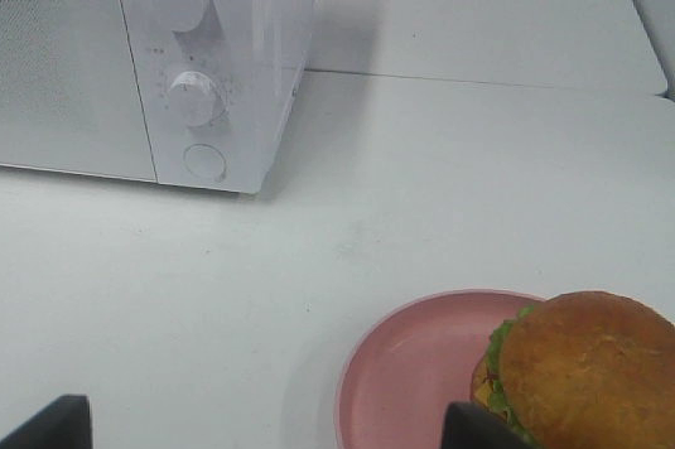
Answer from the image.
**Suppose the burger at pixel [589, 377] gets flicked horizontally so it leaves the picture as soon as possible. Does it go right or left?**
right

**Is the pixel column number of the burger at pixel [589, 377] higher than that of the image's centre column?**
yes

